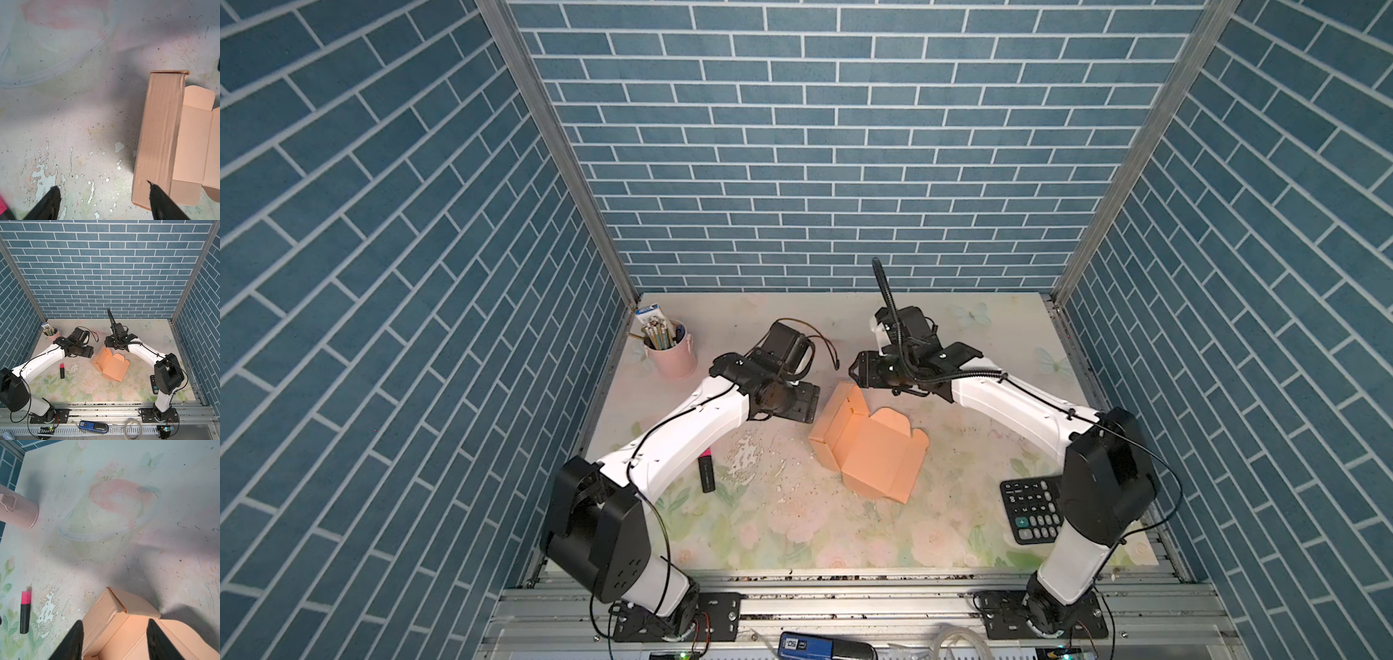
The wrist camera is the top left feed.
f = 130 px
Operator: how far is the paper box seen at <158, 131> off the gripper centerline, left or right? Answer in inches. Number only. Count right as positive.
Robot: +2.5
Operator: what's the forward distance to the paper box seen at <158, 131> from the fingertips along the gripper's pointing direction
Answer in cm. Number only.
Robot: 6.4
